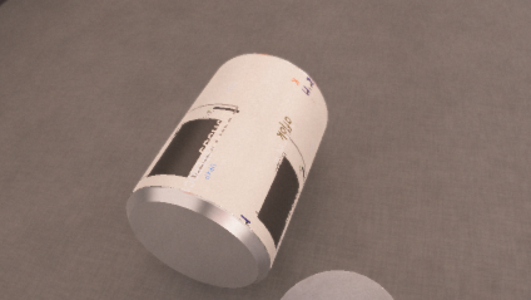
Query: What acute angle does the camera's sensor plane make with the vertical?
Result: ~43°
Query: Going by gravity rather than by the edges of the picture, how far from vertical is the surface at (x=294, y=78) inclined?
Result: ~54°
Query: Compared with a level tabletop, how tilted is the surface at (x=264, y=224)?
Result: ~65°
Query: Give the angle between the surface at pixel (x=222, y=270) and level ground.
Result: ~90°
